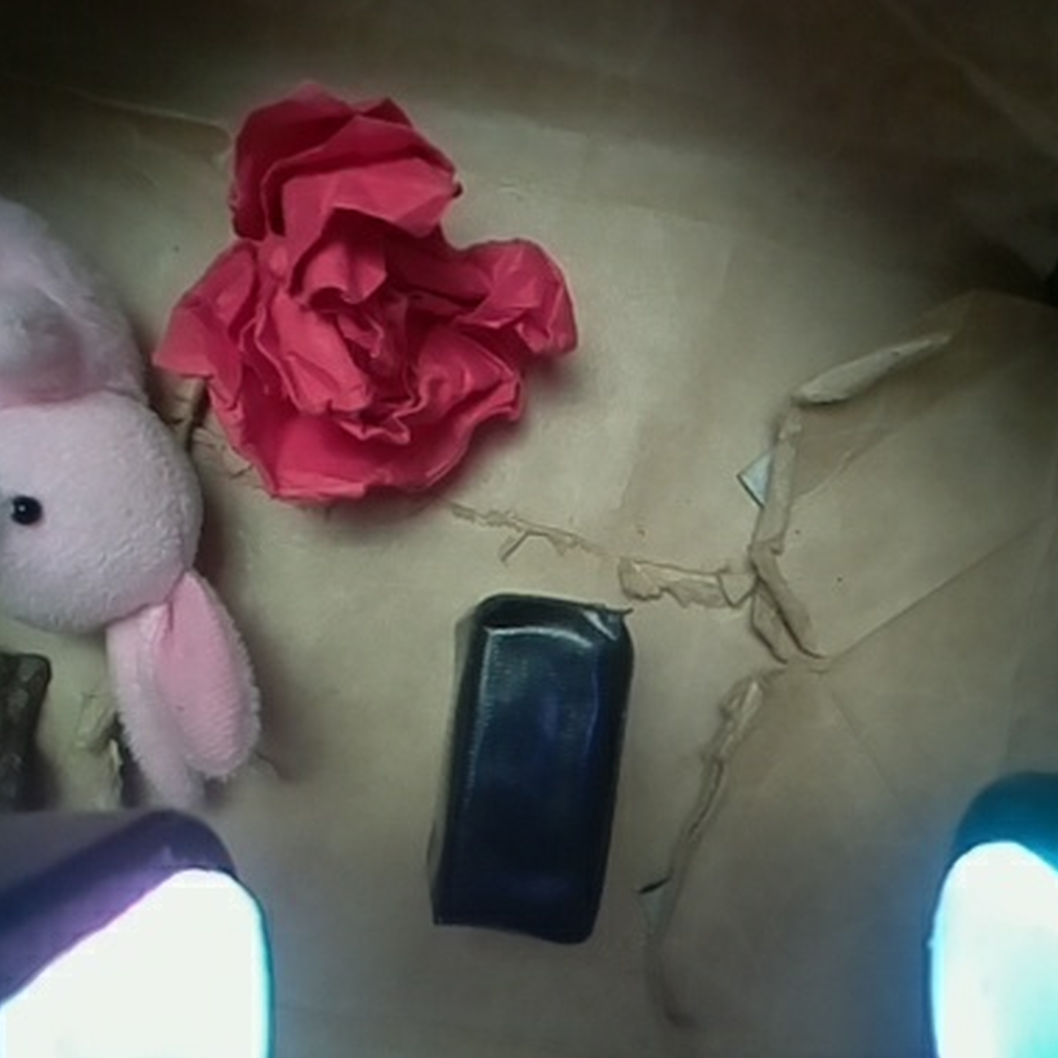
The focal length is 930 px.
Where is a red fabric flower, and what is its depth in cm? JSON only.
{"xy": [350, 341], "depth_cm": 12.7}
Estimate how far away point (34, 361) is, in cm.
12.2
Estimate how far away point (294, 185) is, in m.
0.122
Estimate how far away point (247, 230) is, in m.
0.139
